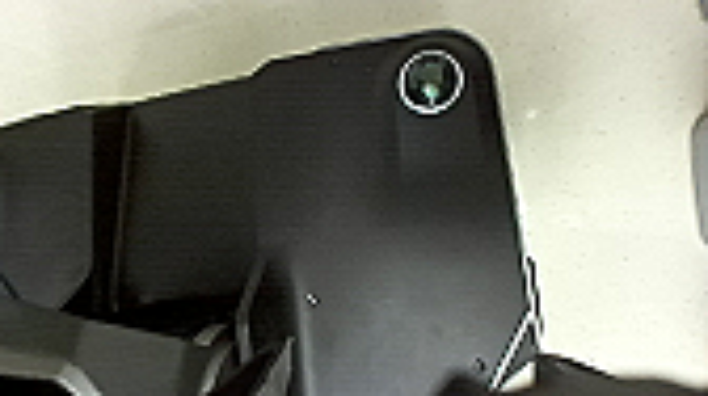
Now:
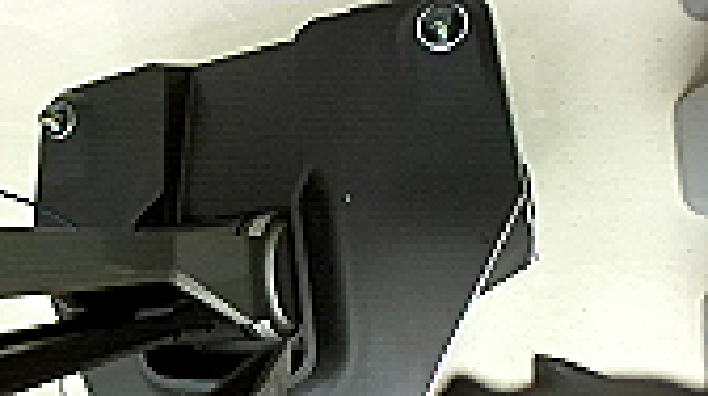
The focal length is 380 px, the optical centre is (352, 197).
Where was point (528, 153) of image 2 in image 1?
[526, 190]
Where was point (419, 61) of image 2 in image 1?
[400, 121]
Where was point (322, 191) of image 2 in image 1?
[281, 288]
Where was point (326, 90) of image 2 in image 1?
[285, 155]
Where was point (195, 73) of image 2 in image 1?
[133, 111]
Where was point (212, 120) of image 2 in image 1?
[153, 173]
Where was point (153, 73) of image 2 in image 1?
[79, 116]
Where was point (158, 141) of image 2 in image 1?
[84, 205]
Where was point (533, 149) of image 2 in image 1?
[530, 185]
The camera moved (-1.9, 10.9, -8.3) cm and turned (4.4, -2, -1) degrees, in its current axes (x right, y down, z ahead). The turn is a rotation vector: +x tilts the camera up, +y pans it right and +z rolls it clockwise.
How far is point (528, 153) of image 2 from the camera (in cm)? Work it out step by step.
Match in image 1: (526, 190)
Lens distortion: small
With the camera's turn undone = (526, 190) rotated by (-4.4, 2, 1) degrees = (543, 223)
Shift in y = 223 − 153 = 70 px
Pixels from centre = 223 − 197 = 26 px
Depth = (focal length × move down − pixels from centre × move ahead) ÷ shift = (380 × 10.9 − 26 × (-8.3)) ÷ 70 = (4142 − (-215.8)) ÷ 70 = 4357.8 ÷ 70 = 62.3 cm
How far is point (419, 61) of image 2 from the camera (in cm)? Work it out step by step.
Match in image 1: (400, 121)
Lens distortion: small
With the camera's turn undone = (400, 121) rotated by (-4.4, 2, 1) degrees = (414, 152)
Shift in y = 152 − 61 = 91 px
Pixels from centre = 152 − 197 = -45 px
Depth = (focal length × move down − pixels from centre × move ahead) ÷ shift = (380 × 10.9 − (-45) × (-8.3)) ÷ 91 = (4142 − 373.5) ÷ 91 = 3768.5 ÷ 91 = 41.4 cm
